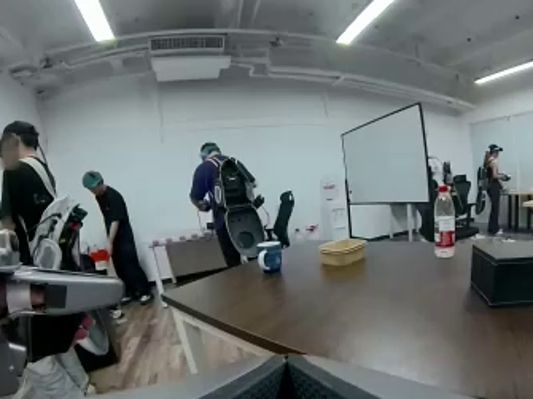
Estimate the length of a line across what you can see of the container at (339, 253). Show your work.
Actual size ~ 16.0 cm
Edge pixels: (320, 252), (365, 252)
Apparent size = 365 - 320 = 45 px
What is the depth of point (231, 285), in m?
0.714
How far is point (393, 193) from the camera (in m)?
2.438
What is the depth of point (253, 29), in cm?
238.1
